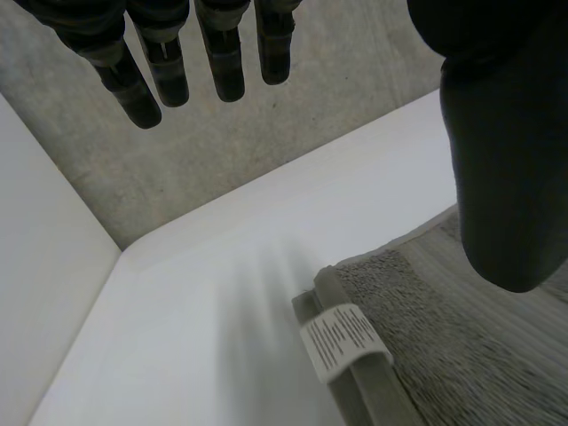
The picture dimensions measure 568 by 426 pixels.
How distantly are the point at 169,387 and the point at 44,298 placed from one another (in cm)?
22.9

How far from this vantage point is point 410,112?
56.9 centimetres

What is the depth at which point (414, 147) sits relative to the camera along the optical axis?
1.417 ft

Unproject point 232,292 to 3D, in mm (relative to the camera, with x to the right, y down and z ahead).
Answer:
(-50, 72, 330)

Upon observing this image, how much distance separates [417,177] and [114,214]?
49.4 cm

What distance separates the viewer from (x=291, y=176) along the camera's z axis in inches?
21.44

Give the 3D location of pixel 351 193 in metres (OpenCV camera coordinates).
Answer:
(0.075, -0.025, 0.397)

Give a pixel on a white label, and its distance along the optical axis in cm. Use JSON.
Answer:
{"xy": [345, 339], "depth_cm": 17.0}

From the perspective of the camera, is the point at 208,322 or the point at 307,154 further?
the point at 307,154

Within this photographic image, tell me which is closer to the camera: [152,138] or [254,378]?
[254,378]

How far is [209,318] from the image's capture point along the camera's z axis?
0.311 meters

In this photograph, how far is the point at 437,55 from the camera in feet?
1.975

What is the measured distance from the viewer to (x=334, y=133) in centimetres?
61.7

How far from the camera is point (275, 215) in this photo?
439mm

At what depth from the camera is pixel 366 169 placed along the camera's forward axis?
1.433 ft

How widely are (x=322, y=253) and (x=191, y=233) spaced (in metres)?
0.266

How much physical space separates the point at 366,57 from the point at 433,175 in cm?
32.1

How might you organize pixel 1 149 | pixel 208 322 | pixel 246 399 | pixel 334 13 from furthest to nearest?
pixel 334 13
pixel 1 149
pixel 208 322
pixel 246 399
